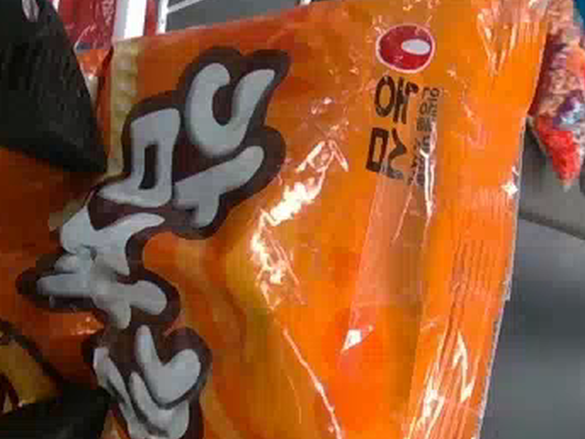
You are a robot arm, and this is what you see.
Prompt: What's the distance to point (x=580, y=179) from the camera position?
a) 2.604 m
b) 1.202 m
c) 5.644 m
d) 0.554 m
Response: b) 1.202 m

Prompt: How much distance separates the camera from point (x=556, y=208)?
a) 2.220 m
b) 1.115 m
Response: b) 1.115 m

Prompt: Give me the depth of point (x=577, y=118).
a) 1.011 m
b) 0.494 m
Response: a) 1.011 m

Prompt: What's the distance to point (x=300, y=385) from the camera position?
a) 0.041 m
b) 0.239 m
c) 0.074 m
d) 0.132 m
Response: d) 0.132 m

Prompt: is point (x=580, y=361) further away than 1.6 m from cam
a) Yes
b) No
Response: a) Yes

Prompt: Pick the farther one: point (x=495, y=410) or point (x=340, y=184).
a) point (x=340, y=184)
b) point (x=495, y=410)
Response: b) point (x=495, y=410)

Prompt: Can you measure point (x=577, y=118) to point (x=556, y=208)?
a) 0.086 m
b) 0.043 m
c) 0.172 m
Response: c) 0.172 m

